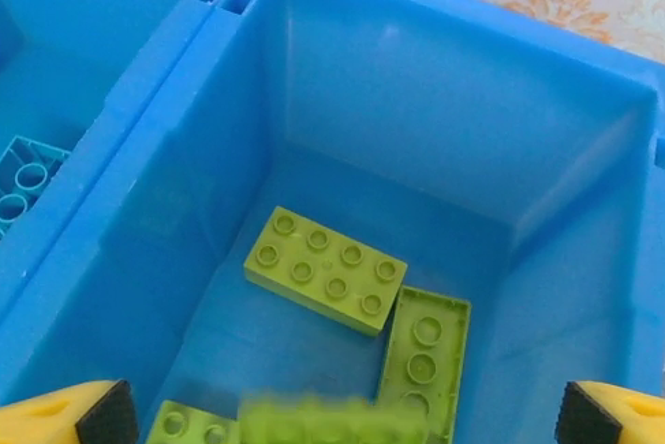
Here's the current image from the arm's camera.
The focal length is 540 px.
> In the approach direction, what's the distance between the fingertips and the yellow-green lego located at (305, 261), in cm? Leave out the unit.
12.4
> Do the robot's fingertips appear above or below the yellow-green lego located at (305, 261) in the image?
below
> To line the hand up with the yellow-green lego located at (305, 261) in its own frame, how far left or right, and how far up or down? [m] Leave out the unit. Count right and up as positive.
-0.017, -0.047
